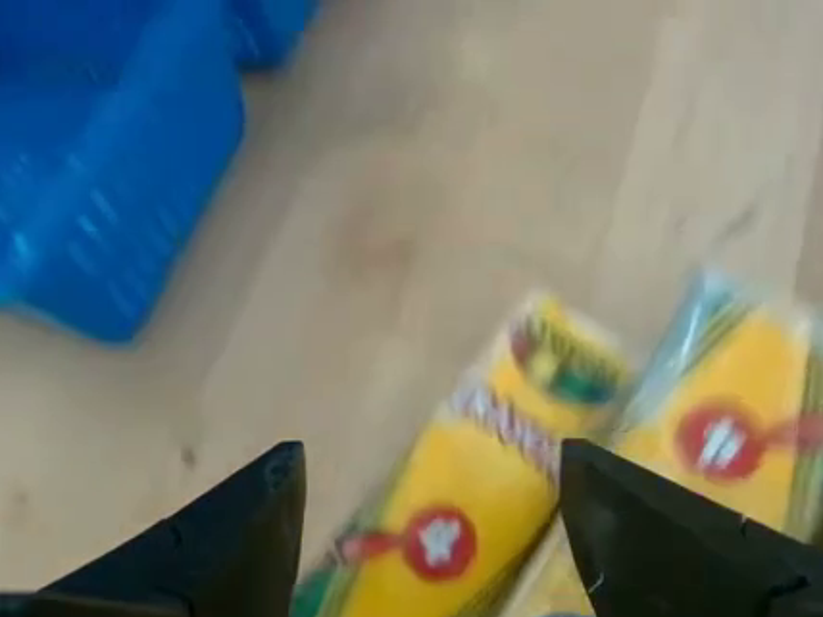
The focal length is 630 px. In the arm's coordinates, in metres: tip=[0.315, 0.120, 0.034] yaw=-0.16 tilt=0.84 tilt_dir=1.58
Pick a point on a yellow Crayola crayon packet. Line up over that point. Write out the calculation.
Yellow Crayola crayon packet: at (423, 560)
Going straight down, the gripper lands at: (441, 494)
Gap right in the image ~ -0.004 m
Gap up in the image ~ -0.013 m
Image right, in the arm's axes = (cos(yaw), sin(yaw)) = (cos(-0.16), sin(-0.16)) = (0.987, -0.159)
Image up, in the arm's axes = (-sin(yaw), cos(yaw)) = (0.159, 0.987)
Move = gap right * image right + gap up * image up = -0.004 * (0.987, -0.159) + (-0.013) * (0.159, 0.987) = (-0.006, -0.012) m
New position = tip + move = (0.315, 0.120) + (-0.006, -0.012) = (0.309, 0.108) m
Distance to move = sqrt((-0.006)**2 + (-0.012)**2) = 0.013 m
Lined up already (within 0.02 m)? 0.013 < 0.02, so yes
